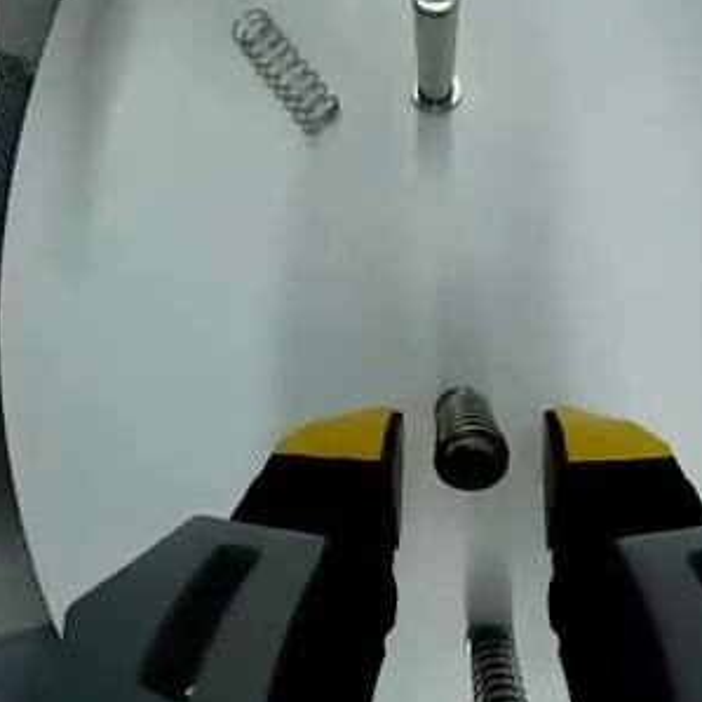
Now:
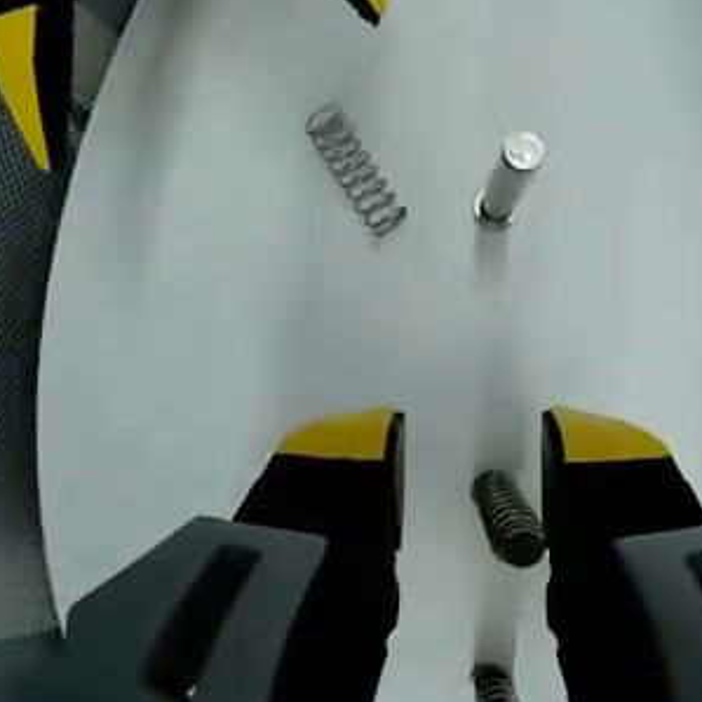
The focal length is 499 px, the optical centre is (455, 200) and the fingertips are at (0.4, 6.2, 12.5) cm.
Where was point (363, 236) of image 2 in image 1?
[296, 139]
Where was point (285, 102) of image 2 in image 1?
[221, 26]
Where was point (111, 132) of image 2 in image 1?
[55, 89]
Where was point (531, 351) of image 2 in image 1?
[491, 262]
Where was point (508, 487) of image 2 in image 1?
[475, 403]
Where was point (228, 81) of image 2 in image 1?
[169, 20]
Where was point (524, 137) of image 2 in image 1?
out of view
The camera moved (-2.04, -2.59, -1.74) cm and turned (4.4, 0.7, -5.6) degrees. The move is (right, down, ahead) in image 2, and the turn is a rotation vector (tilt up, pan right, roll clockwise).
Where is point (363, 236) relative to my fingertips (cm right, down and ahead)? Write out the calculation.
Same point in image 1: (296, 139)
Lens distortion: small
Without the rotation = (296, 139) rotated by (-4.4, -0.7, 5.6) degrees = (295, 162)
Parallax in y = 162 − 236 = -74 px
Pixels from centre = 162 − 200 = -38 px
Depth = (focal length × move down − pixels from centre × move ahead) / parallax = (499 × (-2.59) − (-38) × (-1.74)) / (-74) = (-1292.41 − 66.12) / (-74) = -1358.53 / (-74) = 18.4 cm
Right of the camera = (x − centre x) × depth / focal length = (363 − 455) × 18.4 / 499 = -3.4 cm
Down from the camera = (y − centre y) × depth / focal length = (236 − 200) × 18.4 / 499 = 1.3 cm
From the fingertips = (right, down, depth) − fingertips = (-3.4, 1.3, 18.4) − (0.4, 6.2, 12.5) = (-3.8, -4.9, 5.9) cm
Between the fingers? no
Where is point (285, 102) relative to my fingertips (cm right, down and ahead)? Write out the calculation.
Same point in image 1: (221, 26)
Lens distortion: too large to triangulate
Depth by eye ≈ 19.9 cm
Right of the camera ≈ -7.2 cm
Down from the camera ≈ -4.1 cm
From the fingertips = (right, down, depth) − fingertips = (-7.2, -4.1, 19.9) − (0.4, 6.2, 12.5) = (-7.6, -10.3, 7.4) cm
Between the fingers? no
